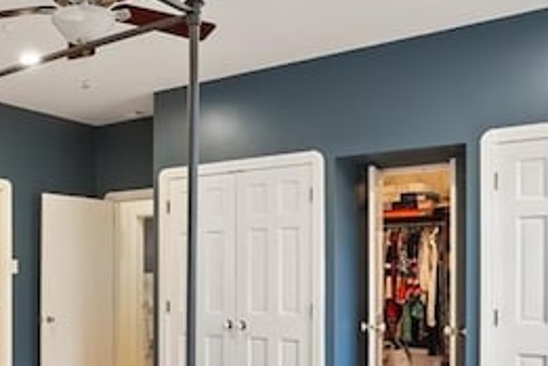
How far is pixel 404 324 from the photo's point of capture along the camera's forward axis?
8.47m

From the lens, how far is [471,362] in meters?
3.95

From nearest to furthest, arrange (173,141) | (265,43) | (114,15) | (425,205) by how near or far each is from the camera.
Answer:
1. (114,15)
2. (265,43)
3. (173,141)
4. (425,205)

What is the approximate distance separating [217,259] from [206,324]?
0.49 meters

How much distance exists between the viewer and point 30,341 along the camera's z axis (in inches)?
207

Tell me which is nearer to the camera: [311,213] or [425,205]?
[311,213]

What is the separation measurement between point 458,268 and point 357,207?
89 cm

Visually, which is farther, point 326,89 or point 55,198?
point 55,198

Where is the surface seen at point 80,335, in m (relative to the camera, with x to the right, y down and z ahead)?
(-1.75, 1.37, 5.60)

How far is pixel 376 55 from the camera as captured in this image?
4.44 m

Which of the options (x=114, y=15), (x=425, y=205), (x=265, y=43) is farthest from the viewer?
(x=425, y=205)

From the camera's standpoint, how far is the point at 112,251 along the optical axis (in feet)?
19.8

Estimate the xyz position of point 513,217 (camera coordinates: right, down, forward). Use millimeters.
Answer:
(1305, 223, 3970)

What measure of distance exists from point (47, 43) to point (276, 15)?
1.43 meters

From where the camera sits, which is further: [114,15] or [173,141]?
[173,141]

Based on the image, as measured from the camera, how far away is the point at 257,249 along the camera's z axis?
15.2 feet

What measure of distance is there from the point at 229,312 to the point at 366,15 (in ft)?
6.96

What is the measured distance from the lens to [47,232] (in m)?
5.38

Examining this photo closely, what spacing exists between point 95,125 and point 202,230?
1.98 meters

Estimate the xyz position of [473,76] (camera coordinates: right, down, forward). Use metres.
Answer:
(1.10, -0.57, 4.15)

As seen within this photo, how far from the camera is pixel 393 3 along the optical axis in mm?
3783

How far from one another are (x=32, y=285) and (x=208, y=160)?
195 cm

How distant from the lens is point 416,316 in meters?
8.50
